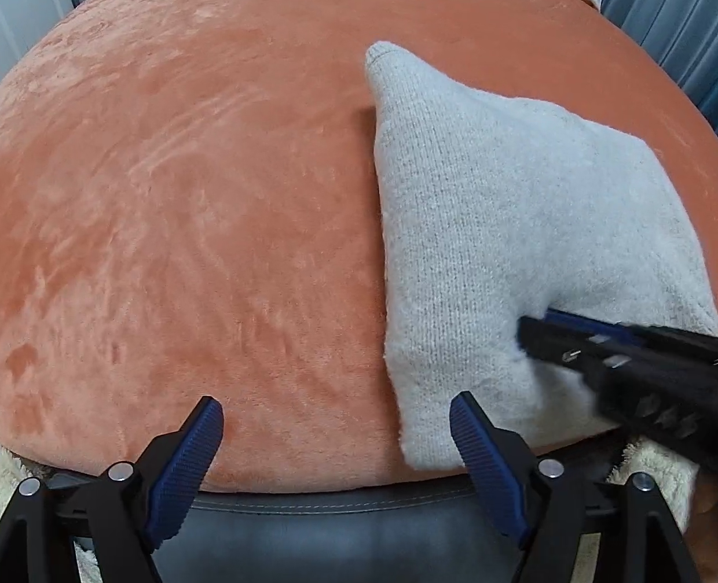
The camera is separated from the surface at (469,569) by 169 mm.
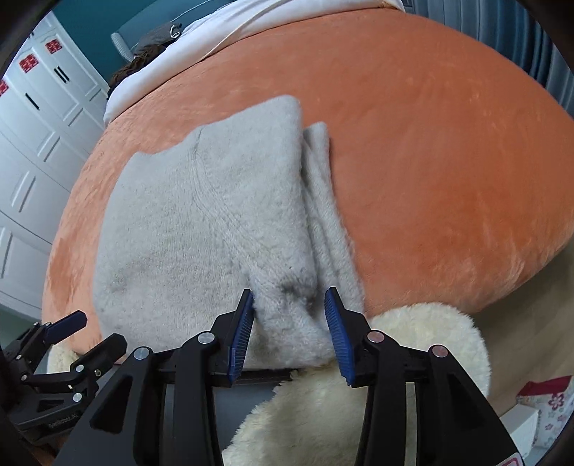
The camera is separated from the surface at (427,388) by 53 mm.
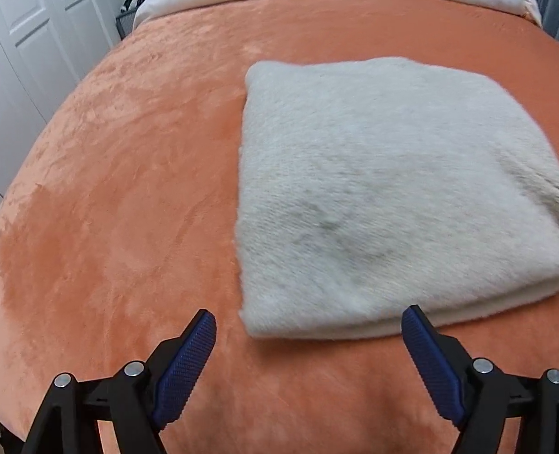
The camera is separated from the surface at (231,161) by 281 mm.
